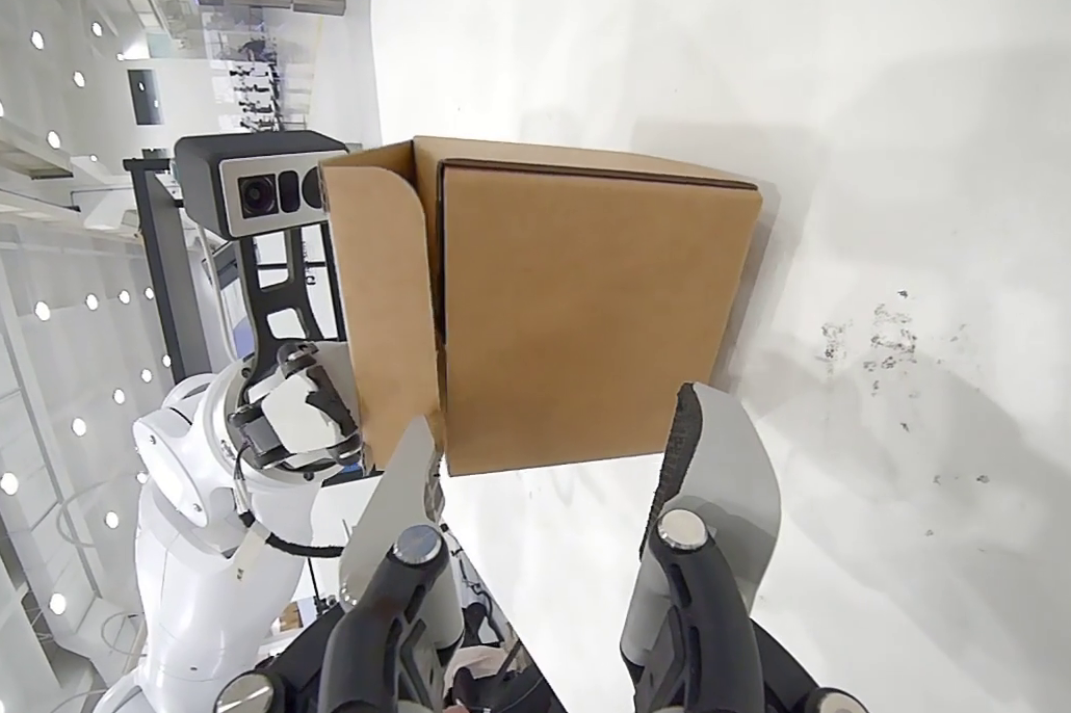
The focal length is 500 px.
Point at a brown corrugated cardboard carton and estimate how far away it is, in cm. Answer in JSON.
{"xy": [532, 301], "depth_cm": 11.7}
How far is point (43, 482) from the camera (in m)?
3.97
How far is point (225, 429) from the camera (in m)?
0.24
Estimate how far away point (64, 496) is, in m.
4.15
